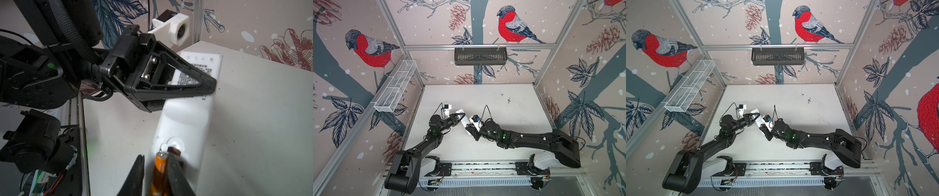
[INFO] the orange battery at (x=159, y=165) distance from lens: 9 cm
